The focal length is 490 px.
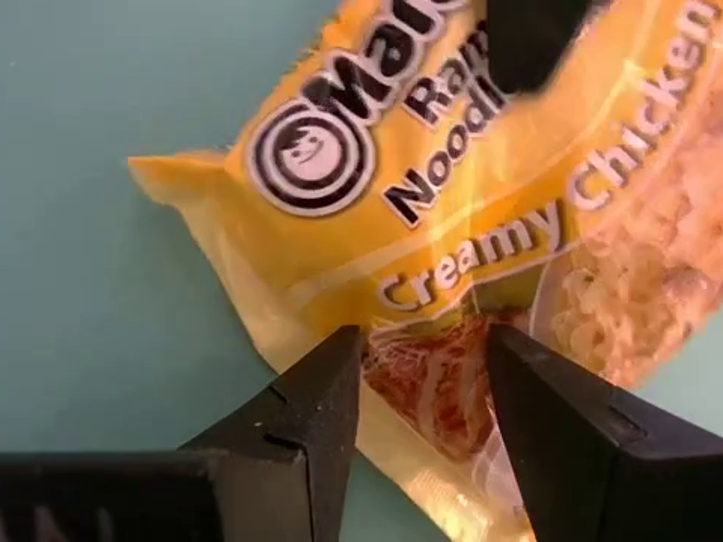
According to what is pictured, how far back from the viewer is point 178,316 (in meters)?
0.109

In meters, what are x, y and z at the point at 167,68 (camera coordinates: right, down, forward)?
(-0.049, -0.051, 0.127)

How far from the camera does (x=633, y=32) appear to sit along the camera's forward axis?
100 millimetres

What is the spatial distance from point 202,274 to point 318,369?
0.148 ft

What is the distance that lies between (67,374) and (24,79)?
0.227 feet

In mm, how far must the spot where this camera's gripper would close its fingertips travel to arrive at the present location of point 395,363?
10

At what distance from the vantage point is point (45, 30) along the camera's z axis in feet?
0.400

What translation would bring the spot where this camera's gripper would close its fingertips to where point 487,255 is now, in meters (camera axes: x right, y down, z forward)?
(0.011, -0.022, -0.002)

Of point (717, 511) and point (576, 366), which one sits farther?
point (576, 366)

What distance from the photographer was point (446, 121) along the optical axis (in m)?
0.097

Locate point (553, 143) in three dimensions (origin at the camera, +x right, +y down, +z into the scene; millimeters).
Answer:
(41, -27, 102)

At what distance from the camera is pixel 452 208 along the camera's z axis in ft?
0.330

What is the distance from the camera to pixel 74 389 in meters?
0.100

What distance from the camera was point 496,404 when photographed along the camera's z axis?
102 millimetres

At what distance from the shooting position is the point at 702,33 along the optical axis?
0.328 ft

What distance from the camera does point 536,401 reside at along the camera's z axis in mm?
82

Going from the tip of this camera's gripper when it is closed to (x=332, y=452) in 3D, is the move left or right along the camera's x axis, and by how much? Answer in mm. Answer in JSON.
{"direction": "left", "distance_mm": 21}

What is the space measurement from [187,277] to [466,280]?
62 mm

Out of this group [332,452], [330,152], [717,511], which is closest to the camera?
[717,511]

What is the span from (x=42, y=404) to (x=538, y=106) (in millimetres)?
115

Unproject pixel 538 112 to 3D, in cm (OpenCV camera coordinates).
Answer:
(3.7, -3.3, 10.0)

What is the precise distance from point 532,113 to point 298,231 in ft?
0.177

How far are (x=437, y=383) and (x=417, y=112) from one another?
58mm

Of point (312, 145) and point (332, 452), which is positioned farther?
point (312, 145)

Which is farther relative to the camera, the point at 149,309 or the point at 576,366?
the point at 149,309

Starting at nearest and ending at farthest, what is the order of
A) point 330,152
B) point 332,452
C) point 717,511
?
point 717,511, point 332,452, point 330,152

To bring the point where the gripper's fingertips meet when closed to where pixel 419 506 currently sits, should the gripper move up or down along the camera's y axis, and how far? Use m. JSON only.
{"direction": "down", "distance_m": 0.034}
